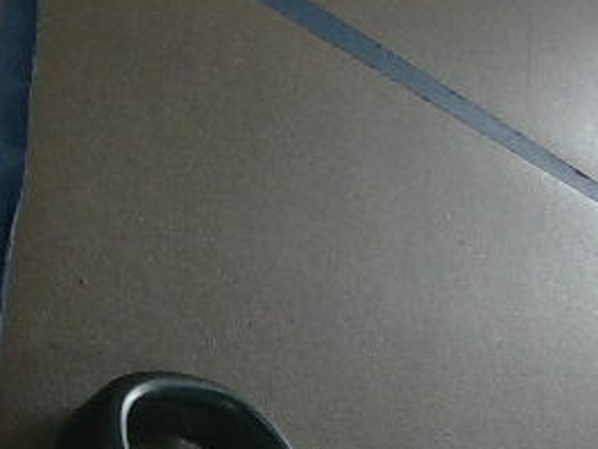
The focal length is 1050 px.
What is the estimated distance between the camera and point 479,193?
39.0 cm

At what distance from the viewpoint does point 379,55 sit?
0.347 m

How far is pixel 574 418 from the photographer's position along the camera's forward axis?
425mm

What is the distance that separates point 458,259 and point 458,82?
0.069 m

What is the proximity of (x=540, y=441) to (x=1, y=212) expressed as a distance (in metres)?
0.249

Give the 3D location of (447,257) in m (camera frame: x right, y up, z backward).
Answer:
(0.051, -0.011, -0.362)

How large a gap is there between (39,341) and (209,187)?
0.217 ft

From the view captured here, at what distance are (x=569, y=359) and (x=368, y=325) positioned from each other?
146 mm

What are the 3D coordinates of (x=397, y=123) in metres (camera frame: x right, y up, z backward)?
(0.033, 0.034, -0.349)

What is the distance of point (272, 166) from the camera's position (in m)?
0.293

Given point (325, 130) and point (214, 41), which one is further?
point (325, 130)

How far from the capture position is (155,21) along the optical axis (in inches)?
10.42

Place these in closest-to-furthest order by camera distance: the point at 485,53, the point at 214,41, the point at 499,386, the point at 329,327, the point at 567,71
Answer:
1. the point at 214,41
2. the point at 329,327
3. the point at 499,386
4. the point at 485,53
5. the point at 567,71

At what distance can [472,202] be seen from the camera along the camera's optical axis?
15.09 inches

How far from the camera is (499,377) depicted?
378mm

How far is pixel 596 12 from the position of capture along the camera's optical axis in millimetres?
526

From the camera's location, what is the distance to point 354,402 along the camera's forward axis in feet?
1.003

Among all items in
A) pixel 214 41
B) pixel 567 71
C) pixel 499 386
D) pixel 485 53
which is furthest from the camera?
pixel 567 71

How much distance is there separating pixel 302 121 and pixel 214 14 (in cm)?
4.3

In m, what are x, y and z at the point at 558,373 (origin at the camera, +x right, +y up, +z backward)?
(0.105, -0.060, -0.420)

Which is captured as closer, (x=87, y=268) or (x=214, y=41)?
(x=87, y=268)

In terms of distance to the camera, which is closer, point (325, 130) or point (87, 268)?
point (87, 268)

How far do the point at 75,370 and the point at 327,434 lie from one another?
0.089m
